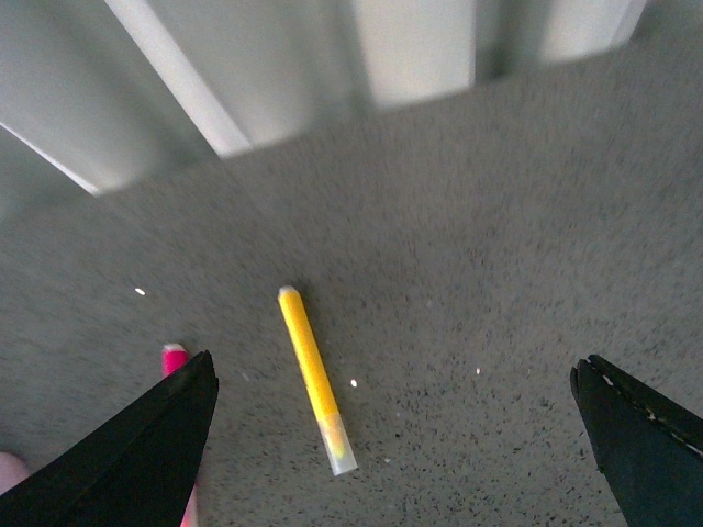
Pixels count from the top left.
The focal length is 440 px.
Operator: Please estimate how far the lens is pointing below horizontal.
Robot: 63 deg
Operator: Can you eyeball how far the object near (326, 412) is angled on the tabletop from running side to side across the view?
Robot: 71 deg
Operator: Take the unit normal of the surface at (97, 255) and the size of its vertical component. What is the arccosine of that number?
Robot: 0 deg
